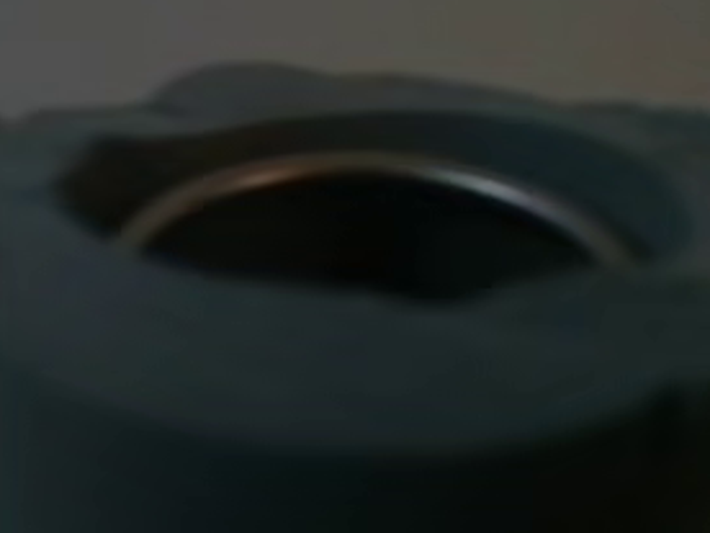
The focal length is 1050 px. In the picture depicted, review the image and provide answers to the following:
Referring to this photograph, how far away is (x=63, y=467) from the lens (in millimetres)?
77

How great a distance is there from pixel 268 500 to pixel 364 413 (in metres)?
0.025

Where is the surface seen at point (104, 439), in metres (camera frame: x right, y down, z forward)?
(-0.019, 0.013, 0.075)

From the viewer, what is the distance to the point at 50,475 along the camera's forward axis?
0.078m

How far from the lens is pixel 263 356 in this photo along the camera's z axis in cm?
9.2

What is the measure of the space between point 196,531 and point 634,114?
0.083 metres

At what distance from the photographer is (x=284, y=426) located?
3.03 inches

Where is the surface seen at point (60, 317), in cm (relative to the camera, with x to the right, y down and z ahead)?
(-3.2, 0.6, 10.9)

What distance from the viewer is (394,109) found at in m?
0.120

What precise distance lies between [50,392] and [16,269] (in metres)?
0.037

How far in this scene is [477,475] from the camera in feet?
0.210

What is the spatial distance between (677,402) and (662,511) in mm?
13

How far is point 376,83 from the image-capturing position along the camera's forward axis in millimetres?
119

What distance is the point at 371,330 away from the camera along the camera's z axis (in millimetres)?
107

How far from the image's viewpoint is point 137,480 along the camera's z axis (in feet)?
0.230

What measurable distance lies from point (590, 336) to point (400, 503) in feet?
0.235

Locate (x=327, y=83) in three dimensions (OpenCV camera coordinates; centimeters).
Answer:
(-0.3, -2.0, 11.8)
